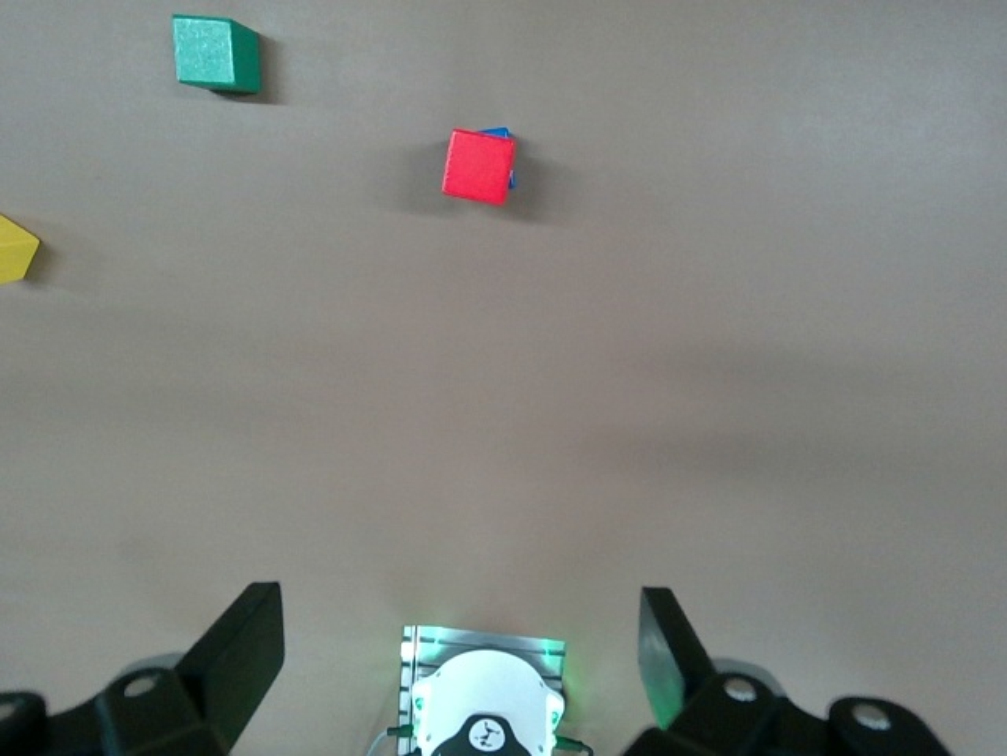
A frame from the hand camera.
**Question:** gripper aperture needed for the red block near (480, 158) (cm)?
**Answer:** Roughly 5.0 cm.

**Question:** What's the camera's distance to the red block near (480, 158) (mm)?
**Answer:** It's roughly 465 mm from the lens.

